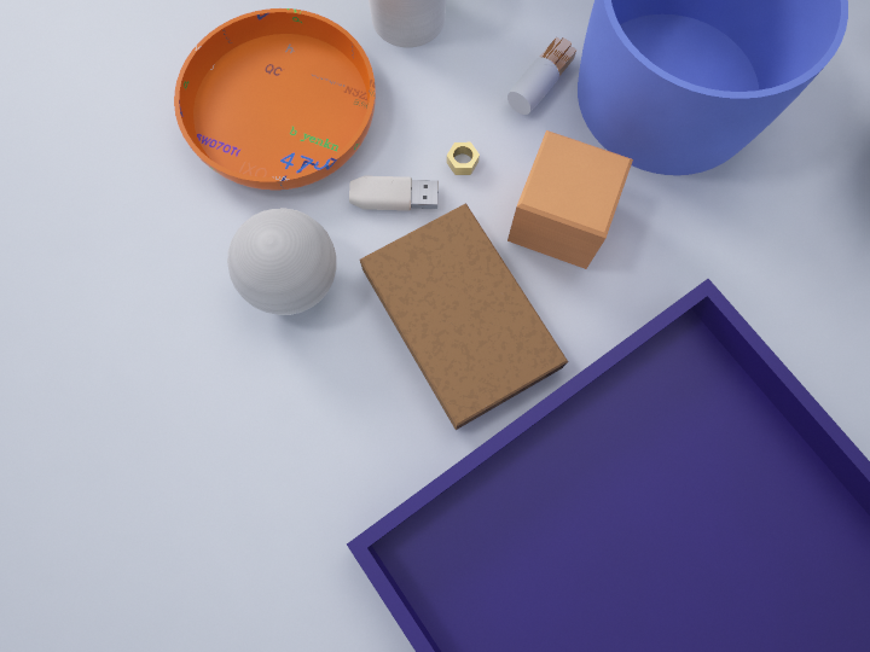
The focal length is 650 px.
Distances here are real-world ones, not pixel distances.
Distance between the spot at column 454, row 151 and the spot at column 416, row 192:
0.03 m
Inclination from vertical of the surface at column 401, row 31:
2 deg
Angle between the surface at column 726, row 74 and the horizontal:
0 deg
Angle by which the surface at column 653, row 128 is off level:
87 deg
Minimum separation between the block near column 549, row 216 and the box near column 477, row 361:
0.01 m
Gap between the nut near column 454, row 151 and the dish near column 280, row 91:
0.04 m
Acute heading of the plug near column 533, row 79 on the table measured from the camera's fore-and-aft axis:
37 deg
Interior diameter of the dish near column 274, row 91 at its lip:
0.09 m
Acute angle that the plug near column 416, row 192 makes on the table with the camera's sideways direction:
2 deg
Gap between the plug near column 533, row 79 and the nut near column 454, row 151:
0.03 m
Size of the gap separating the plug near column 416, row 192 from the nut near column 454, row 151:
0.01 m
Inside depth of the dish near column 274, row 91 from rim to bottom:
0.01 m
